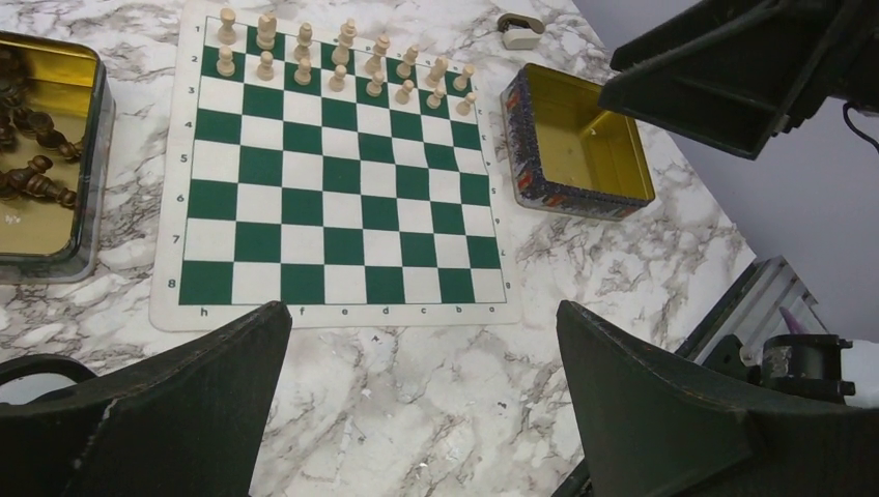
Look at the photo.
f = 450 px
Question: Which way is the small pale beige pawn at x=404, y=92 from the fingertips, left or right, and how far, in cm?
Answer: 3.3 cm left

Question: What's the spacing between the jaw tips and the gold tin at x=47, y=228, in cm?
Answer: 33.3 cm

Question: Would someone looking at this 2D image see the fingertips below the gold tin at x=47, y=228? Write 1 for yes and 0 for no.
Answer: 1

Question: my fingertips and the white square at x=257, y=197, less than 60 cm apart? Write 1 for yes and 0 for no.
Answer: 1

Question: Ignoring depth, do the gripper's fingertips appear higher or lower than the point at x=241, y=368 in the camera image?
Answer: higher

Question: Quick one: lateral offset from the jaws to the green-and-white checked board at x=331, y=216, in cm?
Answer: 9.7 cm left

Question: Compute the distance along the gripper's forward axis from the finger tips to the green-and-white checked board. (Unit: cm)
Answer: 21.7 cm

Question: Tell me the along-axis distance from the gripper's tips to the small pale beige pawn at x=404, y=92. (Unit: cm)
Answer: 37.5 cm

